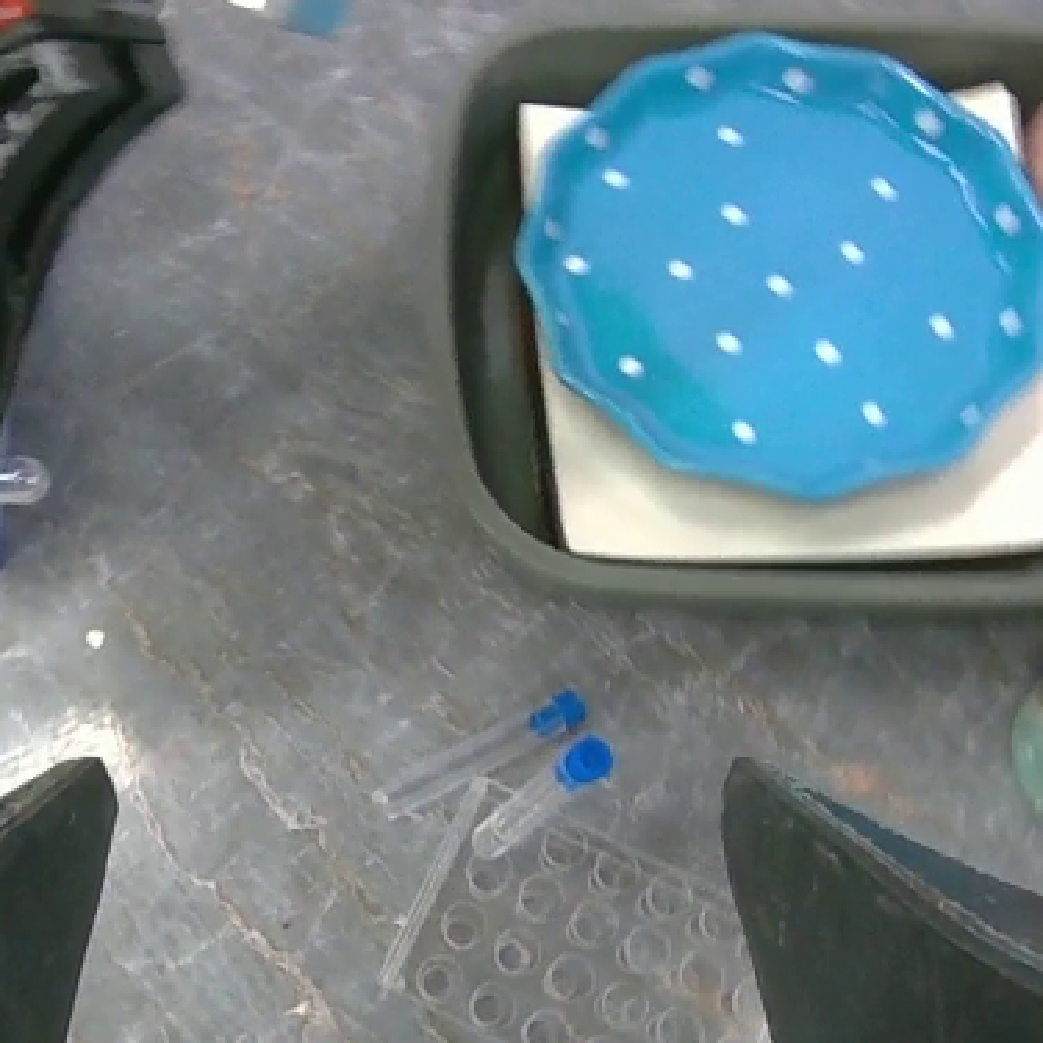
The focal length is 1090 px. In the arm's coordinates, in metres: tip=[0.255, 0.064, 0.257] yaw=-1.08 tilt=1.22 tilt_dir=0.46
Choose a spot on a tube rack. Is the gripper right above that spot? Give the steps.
Tube rack: at (614, 994)
Going straight down, the gripper lands at: (371, 954)
Offset right in the picture ≈ 0.084 m
Offset up in the picture ≈ -0.014 m
Picture right, in the arm's axes = (cos(yaw), sin(yaw)) = (cos(-1.08), sin(-1.08)) = (0.471, -0.882)
Picture up, in the arm's axes = (-sin(yaw), cos(yaw)) = (0.882, 0.471)
Move = offset right * picture right + offset up * picture up = 0.084 * (0.471, -0.882) + (-0.014) * (0.882, 0.471) = (0.027, -0.081) m
Goal = tip + move = (0.255, 0.064) + (0.027, -0.081) = (0.282, -0.017) m
Distance to move = sqrt(0.027^2 + (-0.081)^2) = 0.085 m
Lined up (within 0.02 m)? 0.085 >= 0.02, so no
